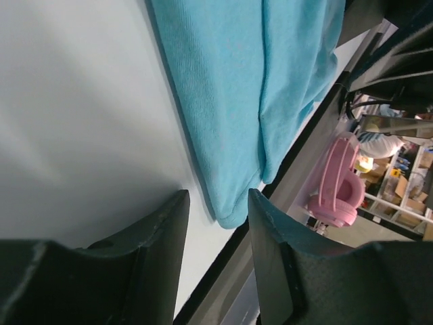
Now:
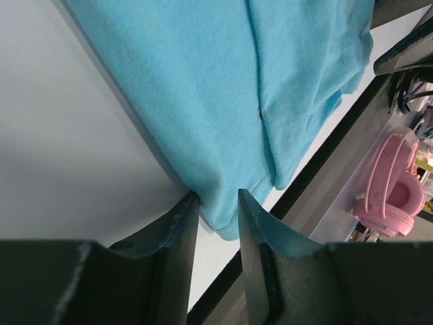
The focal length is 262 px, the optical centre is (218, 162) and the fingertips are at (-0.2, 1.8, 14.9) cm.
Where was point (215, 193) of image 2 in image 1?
[223, 186]
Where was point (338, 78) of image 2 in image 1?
[314, 89]
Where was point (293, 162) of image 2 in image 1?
[279, 159]
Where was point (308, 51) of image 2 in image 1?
[298, 66]
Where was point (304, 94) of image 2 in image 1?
[293, 101]
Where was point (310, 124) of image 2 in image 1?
[291, 127]
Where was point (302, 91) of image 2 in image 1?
[292, 98]
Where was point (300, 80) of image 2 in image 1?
[291, 89]
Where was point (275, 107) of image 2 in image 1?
[271, 112]
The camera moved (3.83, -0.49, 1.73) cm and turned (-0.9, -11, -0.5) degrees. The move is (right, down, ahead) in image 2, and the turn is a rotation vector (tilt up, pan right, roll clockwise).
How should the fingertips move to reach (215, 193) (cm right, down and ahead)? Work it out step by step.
Same point in image 1: (223, 186)
Lens distortion: small
Without the rotation = (223, 186) rotated by (0.9, 11, 0.5) degrees = (274, 183)
Disparity in x = 274 - 215 = 59 px
Pixels from centre = 274 - 218 = 56 px
Depth = (focal length * move right - pixels from centre * move ahead) / disparity = (262 * 3.83 - 56 * 1.73) / 59 = (1003.46 - 96.88) / 59 = 906.58 / 59 = 15.4 cm
Right of the camera = (x - centre x) * depth / focal length = (215 - 218) * 15.4 / 262 = -0.2 cm
Down from the camera = (y - centre y) * depth / focal length = (193 - 162) * 15.4 / 262 = 1.8 cm
Offset = (right, down, depth) - fingertips = (-0.2, 1.8, 15.4) - (-0.2, 1.8, 14.9) = (0.0, 0.0, 0.5) cm
Would closing now pinch that exact spot? yes
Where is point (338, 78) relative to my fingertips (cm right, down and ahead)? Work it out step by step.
Same point in image 1: (314, 89)
Lens distortion: small
Without the rotation = (314, 89) rotated by (0.9, 11, 0.5) degrees = (378, 78)
Disparity in x = 378 - 338 = 40 px
Pixels from centre = 378 - 218 = 160 px
Depth = (focal length * move right - pixels from centre * move ahead) / disparity = (262 * 3.83 - 160 * 1.73) / 40 = (1003.46 - 276.8) / 40 = 726.66 / 40 = 18.2 cm
Right of the camera = (x - centre x) * depth / focal length = (338 - 218) * 18.2 / 262 = 8.3 cm
Down from the camera = (y - centre y) * depth / focal length = (78 - 162) * 18.2 / 262 = -5.8 cm
Offset = (right, down, depth) - fingertips = (8.3, -5.8, 18.2) - (-0.2, 1.8, 14.9) = (8.5, -7.6, 3.3) cm
Would closing now pinch that exact spot? no
